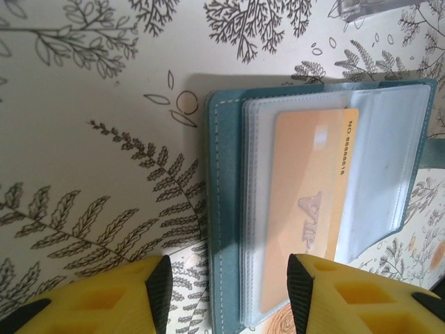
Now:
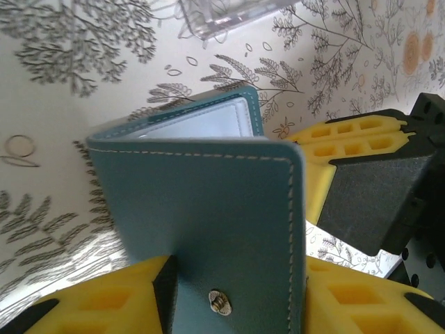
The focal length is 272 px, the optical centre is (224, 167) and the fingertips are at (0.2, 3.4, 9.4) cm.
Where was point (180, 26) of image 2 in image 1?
[332, 4]
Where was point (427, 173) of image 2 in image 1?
out of view
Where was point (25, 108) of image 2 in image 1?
[199, 64]
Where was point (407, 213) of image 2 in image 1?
out of view
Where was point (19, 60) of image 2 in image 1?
[205, 13]
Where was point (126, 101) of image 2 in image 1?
[275, 74]
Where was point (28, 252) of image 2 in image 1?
[170, 214]
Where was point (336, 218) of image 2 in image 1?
out of view
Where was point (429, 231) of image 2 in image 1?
out of view
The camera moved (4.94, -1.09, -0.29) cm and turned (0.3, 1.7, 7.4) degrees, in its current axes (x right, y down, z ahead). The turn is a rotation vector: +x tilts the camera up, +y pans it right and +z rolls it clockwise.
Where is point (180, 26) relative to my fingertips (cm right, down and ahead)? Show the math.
Same point in image 1: (332, 4)
Lens distortion: small
Corrected for the turn = (332, 4) rotated by (-0.3, -1.7, -7.4) degrees = (301, -4)
Shift in x = 301 − 180 = 121 px
Pixels from centre = 301 − 224 = 77 px
Depth = (focal length × move right − pixels from centre × move ahead) / shift = (272 × 4.94 − 77 × (-0.29)) / 121 = (1343.68 − (-22.33)) / 121 = 1366.01 / 121 = 11.3 cm
Right of the camera = (x − centre x) × depth / focal length = (180 − 224) × 11.3 / 272 = -1.8 cm
Down from the camera = (y − centre y) × depth / focal length = (26 − 167) × 11.3 / 272 = -5.9 cm
From the fingertips = (right, down, depth) − fingertips = (-1.8, -5.9, 11.3) − (0.2, 3.4, 9.4) = (-2.0, -9.3, 1.9) cm
Between the fingers? no
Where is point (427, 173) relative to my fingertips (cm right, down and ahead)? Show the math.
Same point in image 1: out of view, so can't triangulate
Estimated depth ≈ 11.5 cm
Right of the camera = (x − centre x) × depth / focal length = (427 − 224) × 11.5 / 272 = 8.6 cm
Down from the camera = (y − centre y) × depth / focal length = (173 − 167) × 11.5 / 272 = 0.3 cm
From the fingertips = (right, down, depth) − fingertips = (8.6, 0.3, 11.5) − (0.2, 3.4, 9.4) = (8.4, -3.1, 2.1) cm
Between the fingers? no
